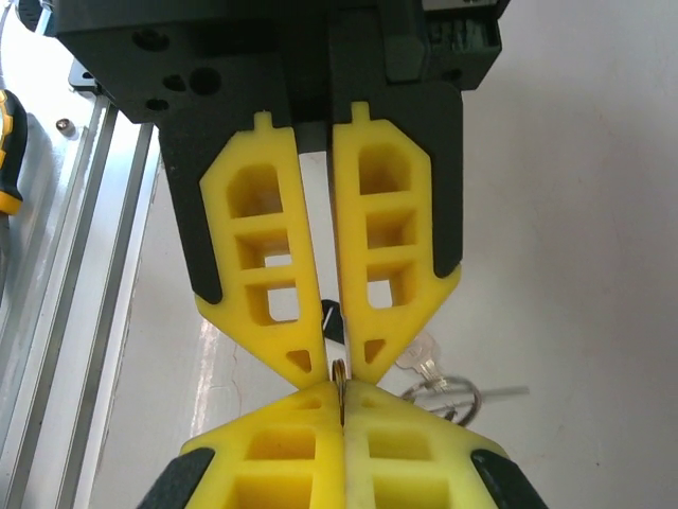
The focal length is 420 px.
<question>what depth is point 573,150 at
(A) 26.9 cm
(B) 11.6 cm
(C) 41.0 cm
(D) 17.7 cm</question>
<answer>A</answer>
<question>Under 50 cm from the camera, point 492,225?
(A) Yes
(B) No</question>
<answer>A</answer>
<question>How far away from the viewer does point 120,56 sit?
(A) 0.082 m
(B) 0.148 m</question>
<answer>A</answer>
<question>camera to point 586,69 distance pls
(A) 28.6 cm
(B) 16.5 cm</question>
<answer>A</answer>
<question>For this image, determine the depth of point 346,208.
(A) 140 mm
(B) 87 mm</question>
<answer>B</answer>
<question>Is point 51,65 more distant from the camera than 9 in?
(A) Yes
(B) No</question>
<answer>A</answer>
